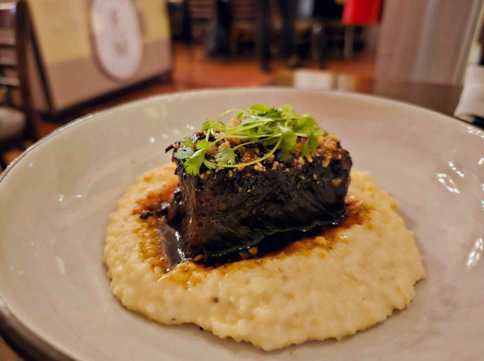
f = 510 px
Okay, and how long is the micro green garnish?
~7.0 cm.
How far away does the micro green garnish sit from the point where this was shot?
~24.7 cm.
